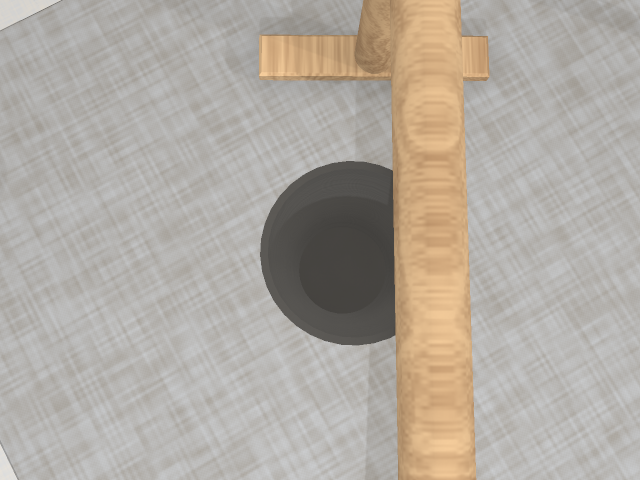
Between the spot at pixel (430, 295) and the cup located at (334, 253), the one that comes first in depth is the spot at pixel (430, 295).
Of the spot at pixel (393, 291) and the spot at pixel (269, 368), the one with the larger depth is the spot at pixel (269, 368).
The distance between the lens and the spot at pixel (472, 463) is 22.5 centimeters.
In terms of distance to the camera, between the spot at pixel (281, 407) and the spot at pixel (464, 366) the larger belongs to the spot at pixel (281, 407).
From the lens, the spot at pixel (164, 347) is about 43.4 centimeters away.
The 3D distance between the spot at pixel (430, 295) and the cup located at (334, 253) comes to 11.2 centimeters.
